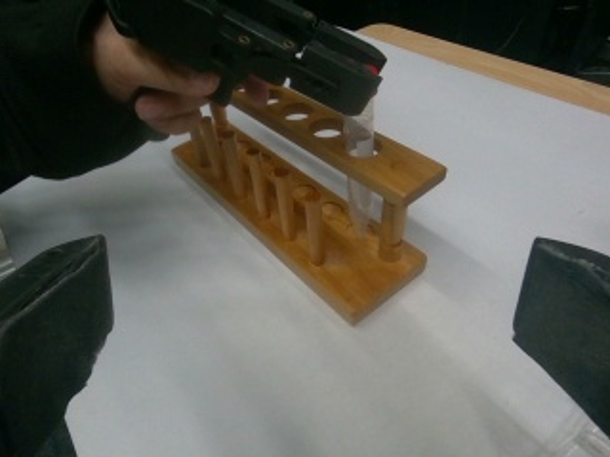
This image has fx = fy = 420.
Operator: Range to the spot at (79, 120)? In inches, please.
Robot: Estimated at 9.0 inches.
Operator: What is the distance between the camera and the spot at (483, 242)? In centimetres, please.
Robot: The depth is 30.3 centimetres.
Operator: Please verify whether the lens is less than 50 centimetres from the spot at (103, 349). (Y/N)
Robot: Y
